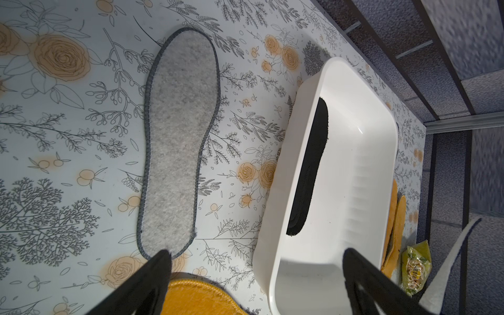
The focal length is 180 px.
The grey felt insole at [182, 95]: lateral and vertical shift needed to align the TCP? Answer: The offset is 8.8 cm to the left and 5.2 cm up.
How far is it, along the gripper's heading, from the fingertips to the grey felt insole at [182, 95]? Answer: About 16.4 cm along the axis.
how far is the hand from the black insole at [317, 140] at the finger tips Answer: The black insole at [317, 140] is 25.9 cm away.
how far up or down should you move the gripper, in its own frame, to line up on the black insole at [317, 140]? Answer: The TCP, moving up or down in the gripper's own frame to center on the black insole at [317, 140], needs to go 3.1 cm down.
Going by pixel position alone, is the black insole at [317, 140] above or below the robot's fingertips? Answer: In the image, the black insole at [317, 140] is above the robot's fingertips.
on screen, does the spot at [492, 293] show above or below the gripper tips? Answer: The spot at [492, 293] appears below the gripper tips in the camera image.
